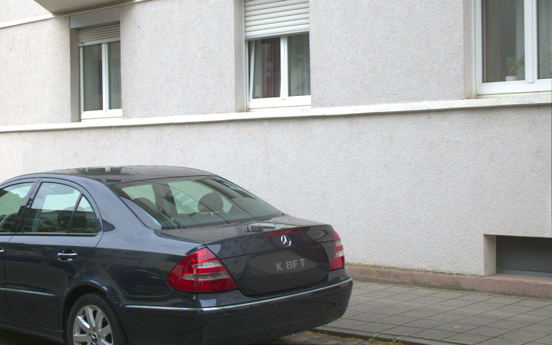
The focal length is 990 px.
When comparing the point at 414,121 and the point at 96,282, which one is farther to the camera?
the point at 414,121

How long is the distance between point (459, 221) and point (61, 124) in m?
6.91

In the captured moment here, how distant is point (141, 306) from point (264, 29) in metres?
5.73

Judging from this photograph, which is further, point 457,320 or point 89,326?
point 457,320

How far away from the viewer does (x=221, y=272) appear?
634 cm

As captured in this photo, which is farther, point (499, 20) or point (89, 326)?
point (499, 20)

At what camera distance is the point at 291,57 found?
11404 millimetres

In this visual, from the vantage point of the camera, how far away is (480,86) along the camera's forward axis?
31.4ft

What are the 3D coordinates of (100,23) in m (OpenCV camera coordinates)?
(-2.41, -2.00, 13.63)

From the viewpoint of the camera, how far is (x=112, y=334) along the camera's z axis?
6.78 metres

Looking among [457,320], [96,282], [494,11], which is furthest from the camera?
[494,11]

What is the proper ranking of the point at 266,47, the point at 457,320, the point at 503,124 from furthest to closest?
the point at 266,47, the point at 503,124, the point at 457,320

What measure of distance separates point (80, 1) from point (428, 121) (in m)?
5.55

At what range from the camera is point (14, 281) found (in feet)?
24.6

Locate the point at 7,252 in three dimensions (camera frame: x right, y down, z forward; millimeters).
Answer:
(-2054, 639, 7585)

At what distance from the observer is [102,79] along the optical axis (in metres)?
14.5

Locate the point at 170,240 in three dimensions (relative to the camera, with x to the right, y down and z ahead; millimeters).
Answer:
(-688, 473, 6563)

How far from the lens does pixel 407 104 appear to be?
9.97 m

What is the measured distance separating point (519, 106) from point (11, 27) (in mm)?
8980

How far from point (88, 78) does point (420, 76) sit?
5.97 m

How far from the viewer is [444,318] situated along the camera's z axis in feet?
27.9

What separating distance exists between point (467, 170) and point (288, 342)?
3.62m

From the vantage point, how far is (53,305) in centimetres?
726
